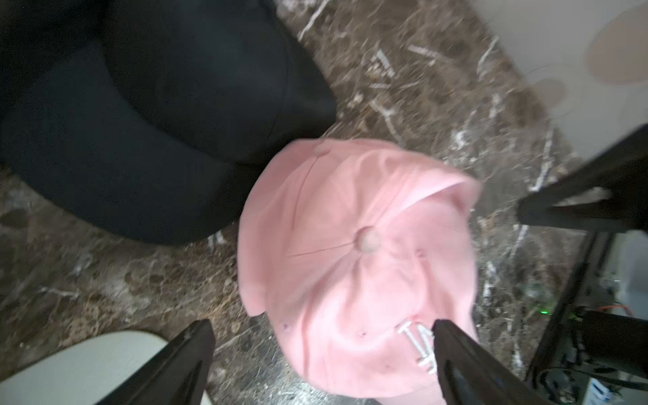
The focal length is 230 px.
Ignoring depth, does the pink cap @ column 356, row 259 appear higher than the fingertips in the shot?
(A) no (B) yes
(B)
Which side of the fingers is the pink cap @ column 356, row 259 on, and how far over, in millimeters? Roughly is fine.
20 millimeters right.
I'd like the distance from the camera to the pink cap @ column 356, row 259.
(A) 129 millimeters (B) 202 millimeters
(A)
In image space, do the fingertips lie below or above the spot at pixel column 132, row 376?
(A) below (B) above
(B)
